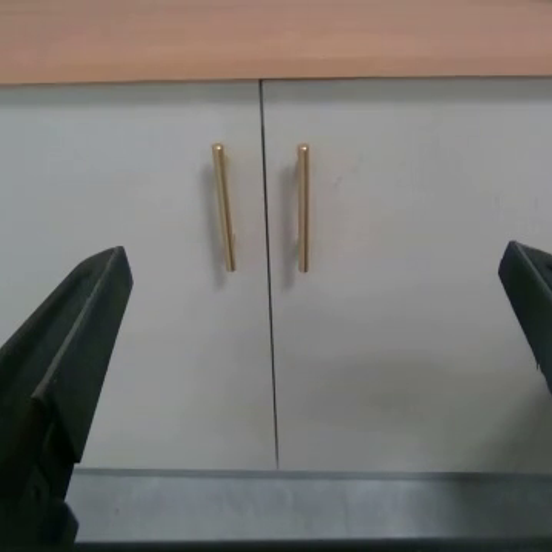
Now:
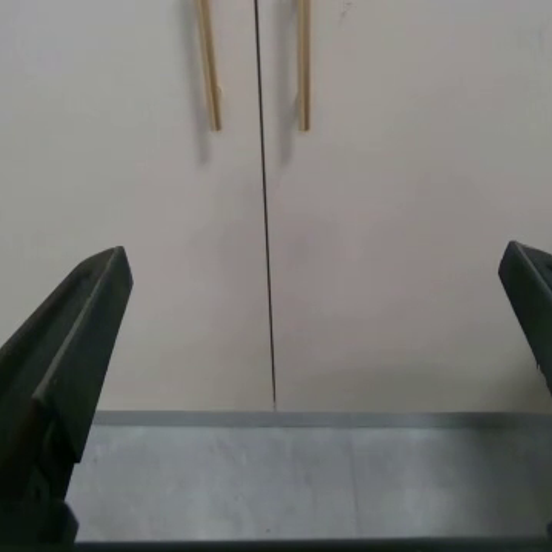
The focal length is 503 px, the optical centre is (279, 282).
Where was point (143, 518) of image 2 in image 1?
out of view
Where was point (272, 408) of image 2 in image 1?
[275, 467]
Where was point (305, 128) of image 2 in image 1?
[304, 269]
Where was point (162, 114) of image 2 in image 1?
[185, 252]
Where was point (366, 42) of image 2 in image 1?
[355, 204]
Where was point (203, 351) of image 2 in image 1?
[215, 423]
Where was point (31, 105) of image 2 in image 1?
[76, 244]
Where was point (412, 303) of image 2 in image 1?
[397, 388]
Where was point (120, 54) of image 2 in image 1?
[152, 211]
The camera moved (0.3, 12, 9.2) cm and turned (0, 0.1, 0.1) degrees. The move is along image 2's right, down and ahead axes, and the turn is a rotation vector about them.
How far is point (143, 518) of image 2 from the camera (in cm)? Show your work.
In image 1: out of view, so can't triangulate
Depth by eye ≈ 71.2 cm
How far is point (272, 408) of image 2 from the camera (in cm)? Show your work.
In image 1: (275, 467)
Lens distortion: small
With the camera's turn undone = (275, 467) rotated by (0, -0.1, -0.1) degrees = (274, 467)
Parallax in y = 467 - 408 = 59 px
Pixels from centre = 467 - 282 = 185 px
Depth = (focal length · move down - pixels from centre · move ahead) / parallax = (503 · 12 - 185 · 9.2) / 59 = (6036 - 1702) / 59 = 4334 / 59 = 73.5 cm
